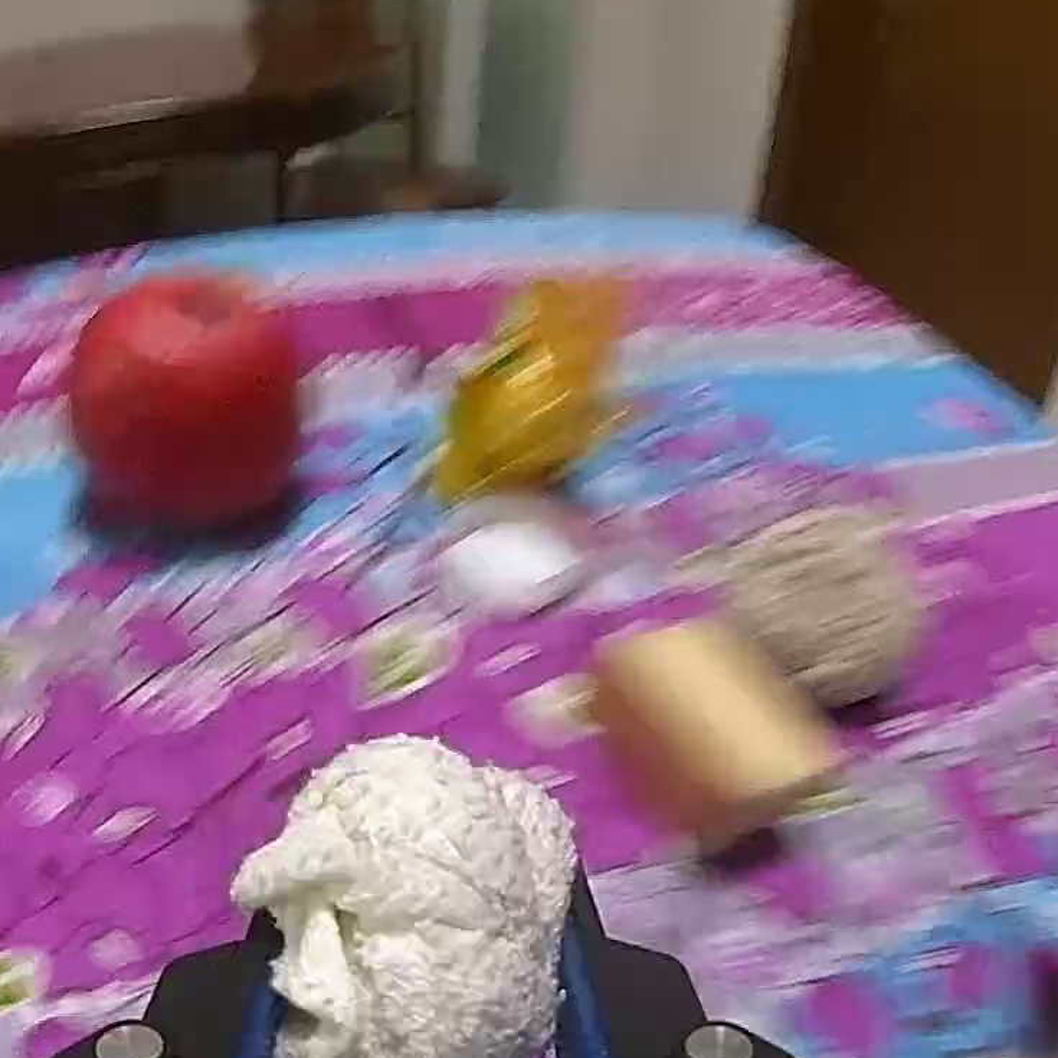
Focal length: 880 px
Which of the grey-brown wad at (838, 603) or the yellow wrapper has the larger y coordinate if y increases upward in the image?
The yellow wrapper

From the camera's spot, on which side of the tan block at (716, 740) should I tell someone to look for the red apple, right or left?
Left

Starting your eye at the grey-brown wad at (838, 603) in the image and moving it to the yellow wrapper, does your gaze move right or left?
Left

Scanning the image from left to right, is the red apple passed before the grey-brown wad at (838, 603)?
Yes

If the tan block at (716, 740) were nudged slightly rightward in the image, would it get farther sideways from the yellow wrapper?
Yes

